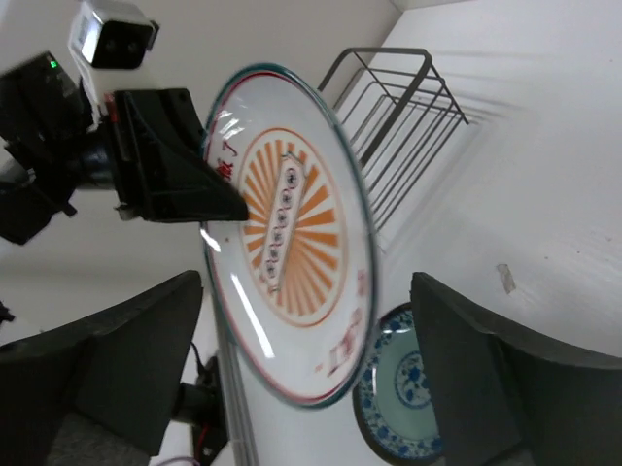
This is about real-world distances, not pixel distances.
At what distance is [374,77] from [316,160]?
56.3 cm

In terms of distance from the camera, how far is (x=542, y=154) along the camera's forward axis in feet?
1.195

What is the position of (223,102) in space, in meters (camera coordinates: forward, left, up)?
(0.236, 0.060, 0.080)

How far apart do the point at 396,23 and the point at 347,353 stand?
77.5cm

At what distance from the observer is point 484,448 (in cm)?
8.2

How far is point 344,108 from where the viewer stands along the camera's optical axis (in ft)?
2.525

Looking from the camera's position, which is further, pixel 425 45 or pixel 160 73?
pixel 160 73

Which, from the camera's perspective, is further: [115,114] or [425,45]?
[425,45]

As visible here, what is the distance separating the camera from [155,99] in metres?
0.281

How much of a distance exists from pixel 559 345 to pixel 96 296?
3.000ft

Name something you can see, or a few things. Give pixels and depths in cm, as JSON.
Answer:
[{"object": "teal plate", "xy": [407, 387], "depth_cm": 36.8}]

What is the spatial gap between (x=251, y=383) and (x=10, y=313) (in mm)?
351

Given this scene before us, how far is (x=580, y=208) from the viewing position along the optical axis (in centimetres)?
31.4

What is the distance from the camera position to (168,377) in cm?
11.6

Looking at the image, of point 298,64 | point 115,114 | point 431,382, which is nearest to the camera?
point 431,382

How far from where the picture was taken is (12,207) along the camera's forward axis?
1.085 ft

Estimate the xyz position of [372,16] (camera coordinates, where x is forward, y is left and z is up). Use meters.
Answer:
(0.752, -0.106, 0.424)

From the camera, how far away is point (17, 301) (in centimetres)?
76.9
